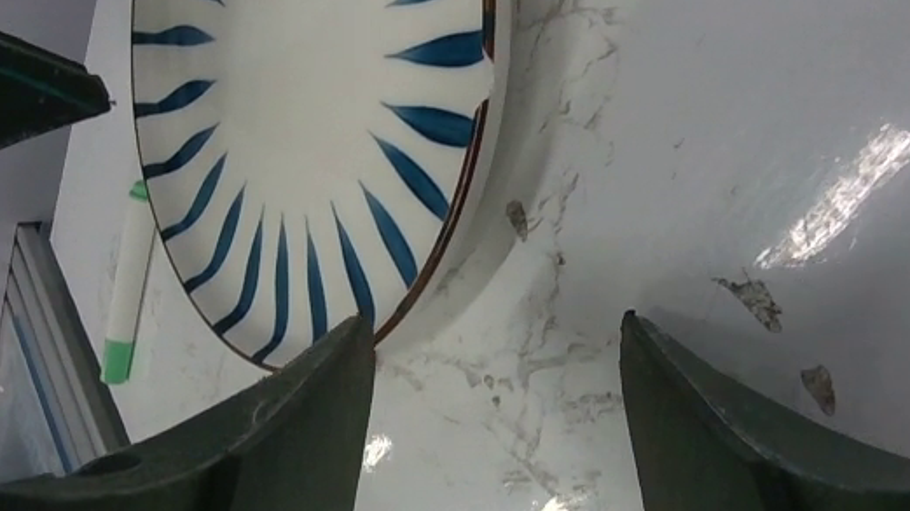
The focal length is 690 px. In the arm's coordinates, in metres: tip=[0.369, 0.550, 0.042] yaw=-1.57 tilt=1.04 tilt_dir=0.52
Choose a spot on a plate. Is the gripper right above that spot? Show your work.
Plate: at (322, 30)
Where the gripper would land: (561, 319)
Gap right in the picture ≈ -0.088 m
Gap up in the picture ≈ 0.085 m
Picture right, in the arm's axes = (cos(yaw), sin(yaw)) = (cos(-1.57), sin(-1.57)) = (0.001, -1.000)
Picture up, in the arm's axes = (-sin(yaw), cos(yaw)) = (1.000, 0.001)
Move = gap right × picture right + gap up × picture up = -0.088 × (0.001, -1.000) + 0.085 × (1.000, 0.001) = (0.085, 0.088) m
New position = tip + move = (0.369, 0.550) + (0.085, 0.088) = (0.454, 0.638) m
Distance to move = √(0.085² + 0.088²) = 0.122 m
Lined up (within 0.02 m)? 0.122 ≥ 0.02, so no
